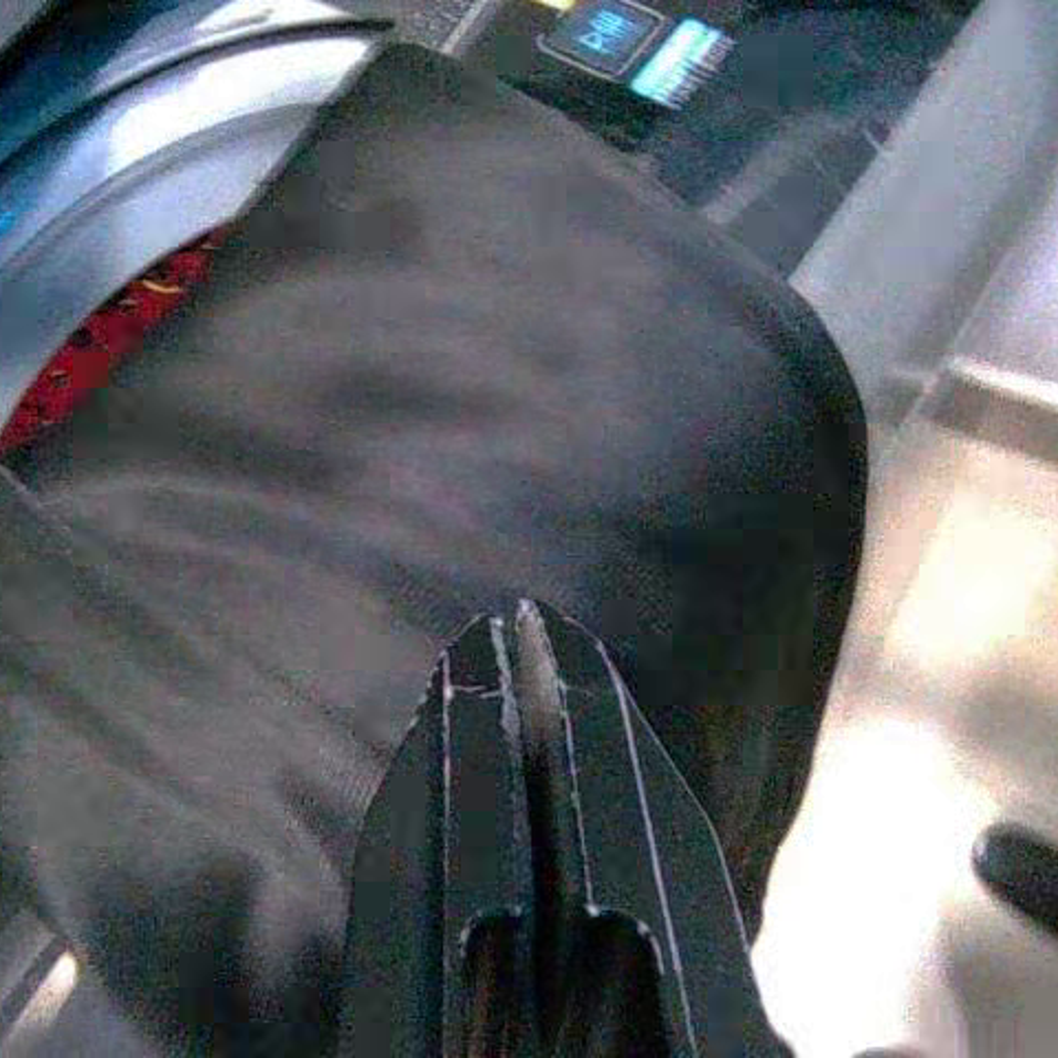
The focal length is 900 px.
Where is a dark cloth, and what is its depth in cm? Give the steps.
Pixel: (470, 375)
Edges: (99, 971), (773, 276)
Size in the image = sqrt((773 - 99)^2 + (971 - 276)^2) = 968 px
Actual size ≈ 13.4 cm
Depth = focal length * actual size / size in the image = 900 * 13.4 / 968 = 12.5 cm
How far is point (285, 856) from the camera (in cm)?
10.9
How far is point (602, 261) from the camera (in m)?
0.138
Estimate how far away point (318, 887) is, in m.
0.106
